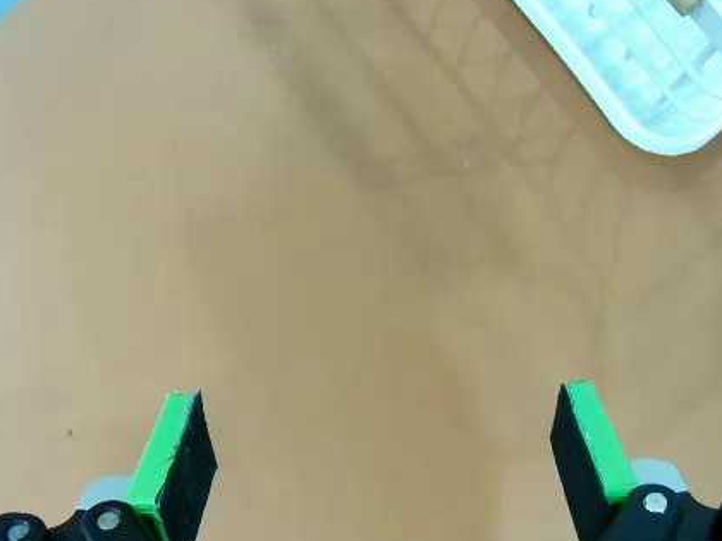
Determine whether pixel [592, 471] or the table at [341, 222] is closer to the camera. pixel [592, 471]
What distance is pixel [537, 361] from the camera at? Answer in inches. 11.0 inches
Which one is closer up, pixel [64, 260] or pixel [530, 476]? pixel [530, 476]
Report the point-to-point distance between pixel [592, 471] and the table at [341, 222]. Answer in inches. 8.1 inches
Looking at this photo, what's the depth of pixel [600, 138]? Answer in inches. 11.0 inches
